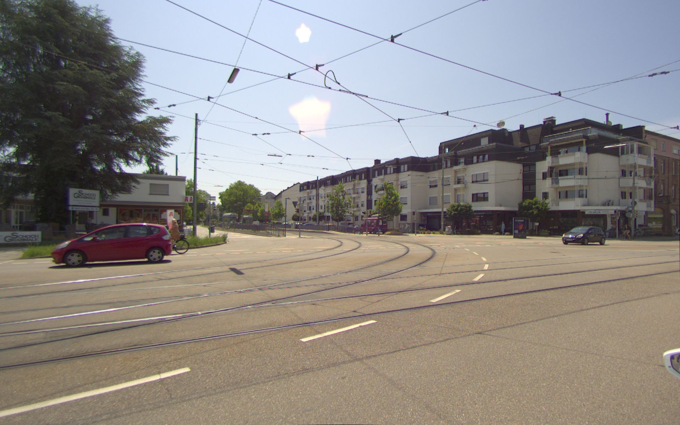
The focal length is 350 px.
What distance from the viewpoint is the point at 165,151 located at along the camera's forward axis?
32.1m

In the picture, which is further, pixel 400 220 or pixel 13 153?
pixel 400 220

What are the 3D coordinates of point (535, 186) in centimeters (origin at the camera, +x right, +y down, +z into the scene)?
(2761, -399, 4989)

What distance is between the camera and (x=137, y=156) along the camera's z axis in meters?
31.2

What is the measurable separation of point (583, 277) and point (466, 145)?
50514 mm

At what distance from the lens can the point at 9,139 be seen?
24704 millimetres

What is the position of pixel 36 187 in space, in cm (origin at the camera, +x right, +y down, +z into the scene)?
(-2373, -209, 2705)

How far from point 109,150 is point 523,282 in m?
30.4

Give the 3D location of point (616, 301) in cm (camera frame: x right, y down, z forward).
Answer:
(531, 162, 678)

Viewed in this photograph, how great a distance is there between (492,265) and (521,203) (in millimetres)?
38021

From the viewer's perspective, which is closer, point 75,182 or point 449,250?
point 449,250

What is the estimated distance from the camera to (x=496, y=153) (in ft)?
162

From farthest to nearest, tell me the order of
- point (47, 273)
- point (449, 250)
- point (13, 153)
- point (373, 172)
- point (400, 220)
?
point (373, 172)
point (400, 220)
point (13, 153)
point (449, 250)
point (47, 273)

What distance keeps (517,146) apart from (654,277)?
46625mm

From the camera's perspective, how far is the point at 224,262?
42.5ft

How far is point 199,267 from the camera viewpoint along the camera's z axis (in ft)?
36.3

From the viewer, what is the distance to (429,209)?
190 ft

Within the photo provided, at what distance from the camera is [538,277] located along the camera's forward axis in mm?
9781

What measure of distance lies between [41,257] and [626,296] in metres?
20.2

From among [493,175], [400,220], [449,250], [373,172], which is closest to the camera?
[449,250]

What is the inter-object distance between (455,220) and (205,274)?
50.5 m

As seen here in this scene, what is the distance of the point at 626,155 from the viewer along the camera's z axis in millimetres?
44856
